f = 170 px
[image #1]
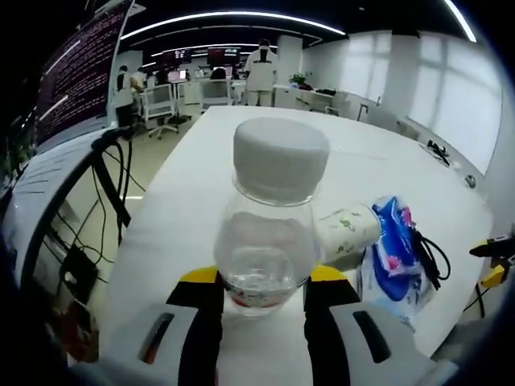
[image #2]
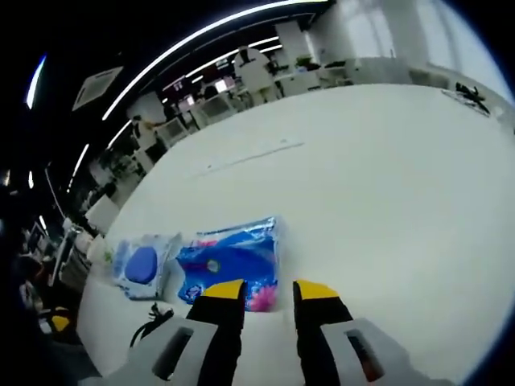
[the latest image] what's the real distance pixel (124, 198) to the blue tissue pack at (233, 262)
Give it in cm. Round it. roughly 415 centimetres
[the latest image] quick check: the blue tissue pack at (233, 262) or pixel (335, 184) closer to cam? I'd say the blue tissue pack at (233, 262).
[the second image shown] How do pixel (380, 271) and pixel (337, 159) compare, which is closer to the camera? Closer: pixel (380, 271)
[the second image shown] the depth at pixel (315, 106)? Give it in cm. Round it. Somewhere near 52 centimetres.
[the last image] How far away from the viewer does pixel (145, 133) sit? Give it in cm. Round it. It's 237 centimetres away.
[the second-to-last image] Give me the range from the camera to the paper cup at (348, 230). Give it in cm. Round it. Approximately 17 centimetres.
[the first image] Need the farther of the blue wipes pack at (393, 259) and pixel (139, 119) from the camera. Probably pixel (139, 119).
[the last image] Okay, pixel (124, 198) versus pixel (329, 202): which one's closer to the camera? Pixel (329, 202) is the nearer one.
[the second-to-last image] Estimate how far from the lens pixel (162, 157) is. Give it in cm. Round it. 191 centimetres or so.
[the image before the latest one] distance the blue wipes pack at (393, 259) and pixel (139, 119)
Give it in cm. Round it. 338 centimetres or so.
